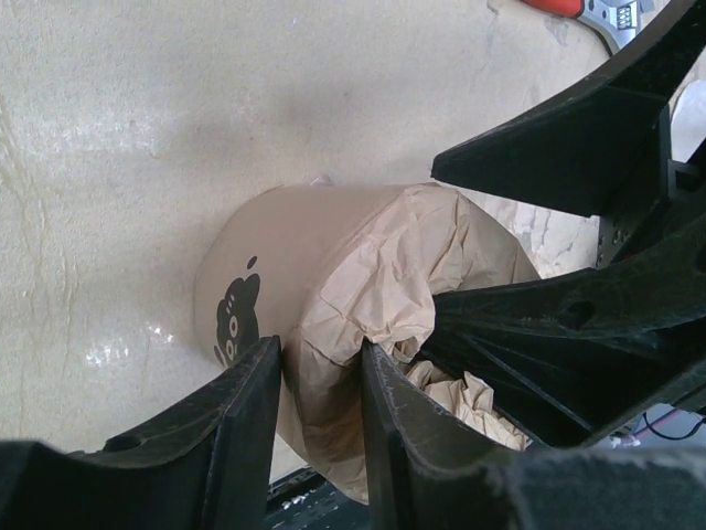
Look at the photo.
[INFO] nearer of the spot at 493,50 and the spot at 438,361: The spot at 438,361.
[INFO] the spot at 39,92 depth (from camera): 18 cm.
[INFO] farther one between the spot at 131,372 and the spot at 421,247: The spot at 131,372.
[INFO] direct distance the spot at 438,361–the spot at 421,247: 4 cm.
